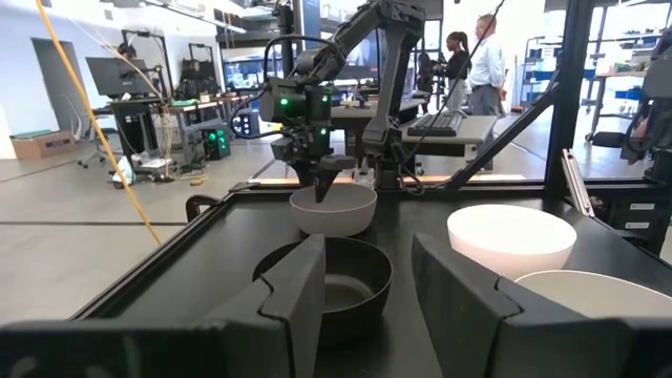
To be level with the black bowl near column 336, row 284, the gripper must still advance 0.29 meters.
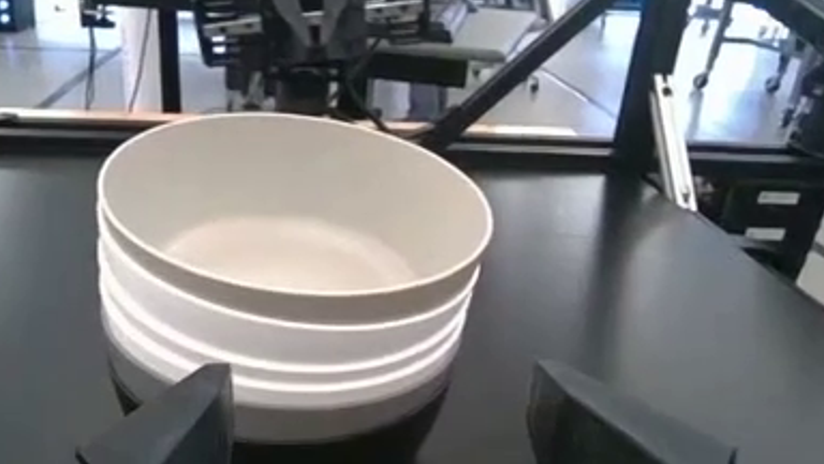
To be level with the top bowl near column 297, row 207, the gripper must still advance 0.25 meters.
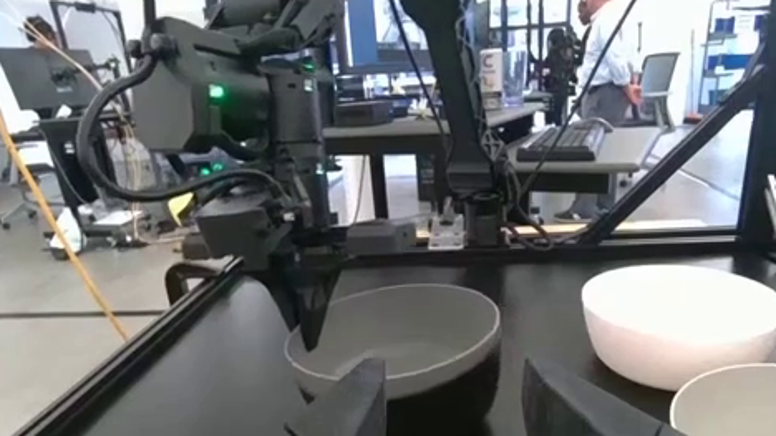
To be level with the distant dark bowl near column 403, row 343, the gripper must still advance 0.33 meters.
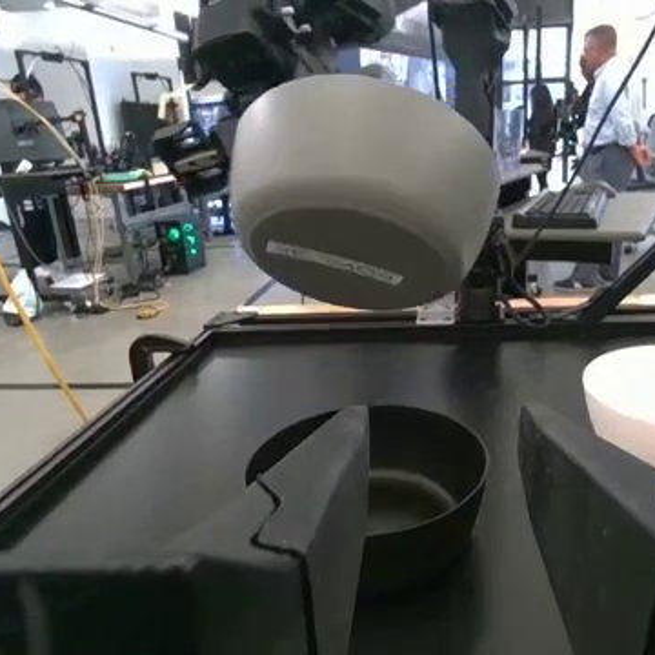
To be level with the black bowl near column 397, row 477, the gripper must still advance 0.30 meters.
